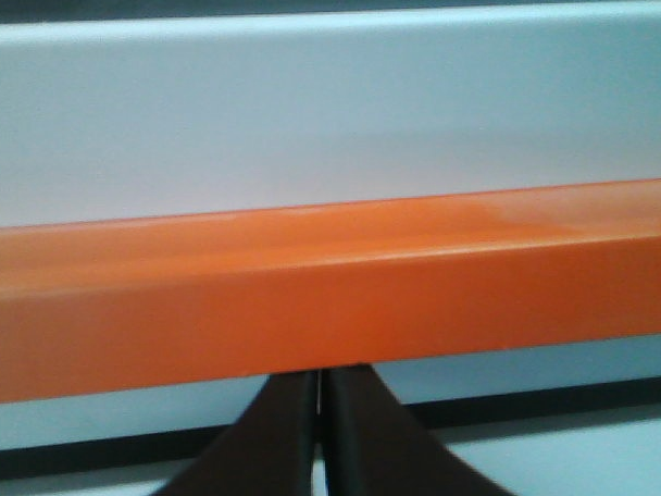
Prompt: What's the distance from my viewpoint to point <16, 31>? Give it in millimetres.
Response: 102 mm

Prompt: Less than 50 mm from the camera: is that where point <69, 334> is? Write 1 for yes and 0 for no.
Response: 0

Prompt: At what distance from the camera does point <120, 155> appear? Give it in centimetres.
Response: 12 cm

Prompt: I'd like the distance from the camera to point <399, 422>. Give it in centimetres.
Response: 8 cm

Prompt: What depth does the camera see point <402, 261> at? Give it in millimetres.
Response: 97 mm

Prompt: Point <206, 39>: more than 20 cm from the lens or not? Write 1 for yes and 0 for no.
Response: 0

